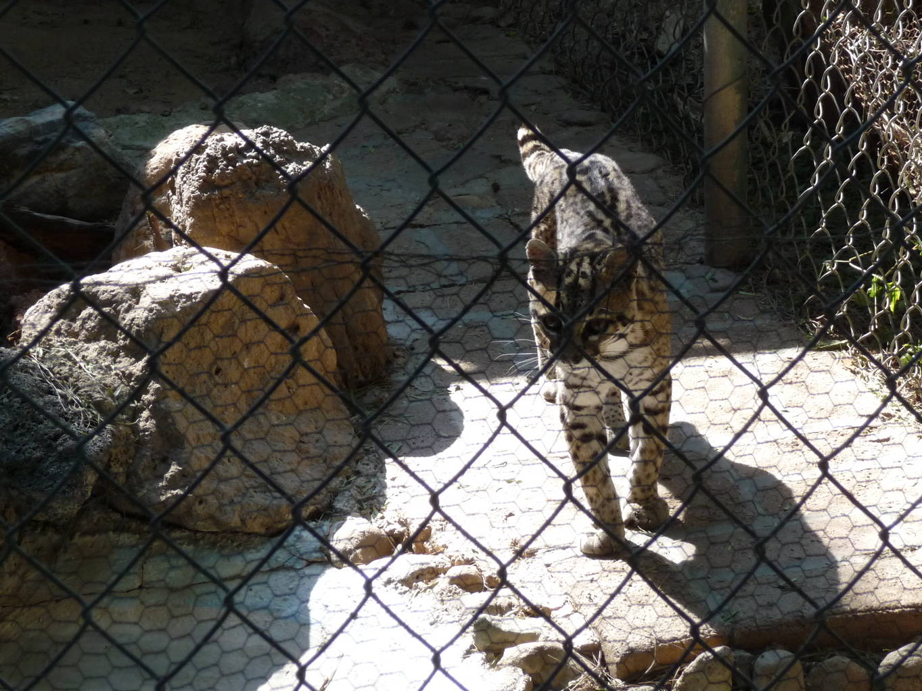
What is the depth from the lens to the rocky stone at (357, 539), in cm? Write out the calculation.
Opposite edges: (329, 542), (392, 542)
Real size across the line of sight: about 6.5 cm
Size in pixels = 392 - 329 = 63 px
Focal length: about 3000 px
Depth = focal length * real size / size in pixels = 3000 * 6.5 / 63 = 309.5 cm
